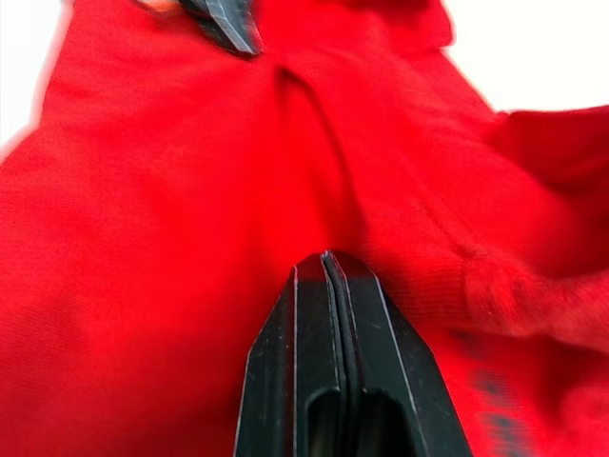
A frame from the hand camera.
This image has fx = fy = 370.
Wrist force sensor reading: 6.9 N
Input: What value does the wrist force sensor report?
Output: 6.9 N
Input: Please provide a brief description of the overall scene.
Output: A piece of fabric in a single vivid colour fills most of the view, with folds and a seam or hem visible on the right. Dark gripper jaws extend up from the bottom edge, and another dark object is partly visible at the top. The background behind the fabric is bright and pale.
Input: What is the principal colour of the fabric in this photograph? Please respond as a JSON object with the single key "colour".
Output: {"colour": "red"}
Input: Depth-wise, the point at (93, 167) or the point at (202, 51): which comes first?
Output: the point at (93, 167)
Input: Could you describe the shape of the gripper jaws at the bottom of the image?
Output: Together, the jaws taper upwards to a narrower, blunt tip.
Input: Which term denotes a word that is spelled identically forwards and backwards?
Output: A palindrome
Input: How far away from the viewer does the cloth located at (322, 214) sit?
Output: 10.3 centimetres
